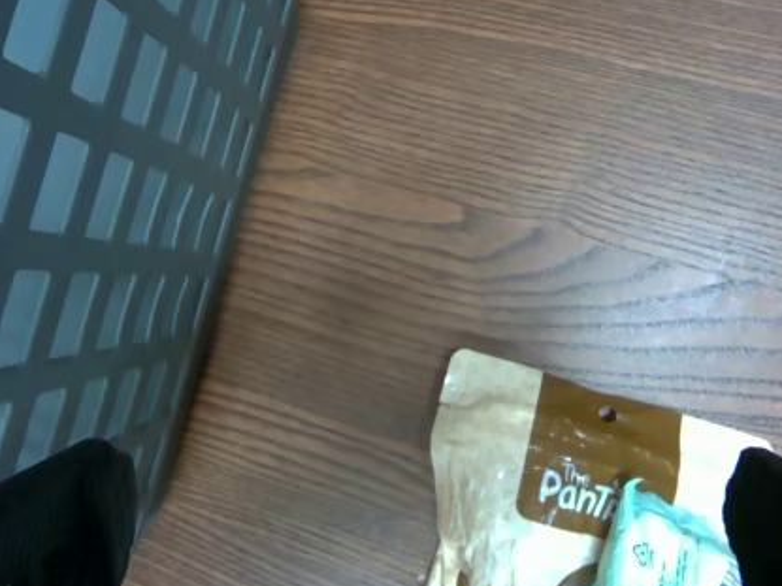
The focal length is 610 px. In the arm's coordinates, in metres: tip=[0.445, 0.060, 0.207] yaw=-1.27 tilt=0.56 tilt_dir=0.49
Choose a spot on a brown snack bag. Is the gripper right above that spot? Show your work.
Brown snack bag: at (543, 441)
Where the gripper would land: (467, 372)
Gap right in the picture ≈ 0.034 m
Gap up in the picture ≈ -0.029 m
Picture right, in the arm's axes = (cos(yaw), sin(yaw)) = (cos(-1.27), sin(-1.27)) = (0.296, -0.955)
Picture up, in the arm's axes = (-sin(yaw), cos(yaw)) = (0.955, 0.296)
Move = gap right × picture right + gap up × picture up = 0.034 × (0.296, -0.955) + (-0.029) × (0.955, 0.296) = (-0.018, -0.041) m
Target = tip + move = (0.445, 0.060) + (-0.018, -0.041) = (0.427, 0.019) m
Distance to move = √((-0.018)² + (-0.041)²) = 0.045 m
Lined up (within 0.02 m)? 0.045 ≥ 0.02, so no
